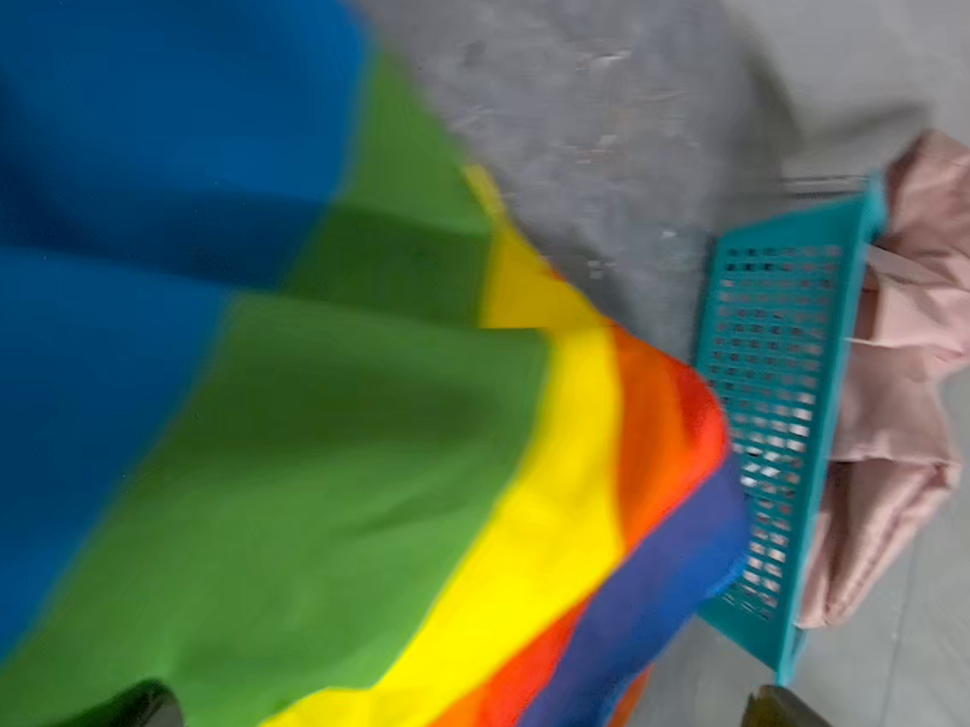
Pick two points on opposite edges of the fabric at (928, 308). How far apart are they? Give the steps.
Real size ≈ 35.4 cm
Edges: (868, 591), (963, 146)
Size in pixels = √((963 − 868)² + (591 − 146)²) = 455 px
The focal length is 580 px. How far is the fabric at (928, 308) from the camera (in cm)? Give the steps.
Depth = focal length × real size ÷ size in pixels = 580 × 35.4 ÷ 455 = 45.1 cm
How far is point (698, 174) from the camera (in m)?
0.41
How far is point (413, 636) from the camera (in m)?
0.14
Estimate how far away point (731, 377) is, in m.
0.44
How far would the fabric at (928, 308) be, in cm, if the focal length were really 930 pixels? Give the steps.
Depth = focal length × real size ÷ size in pixels = 930 × 35.4 ÷ 455 = 72.4 cm
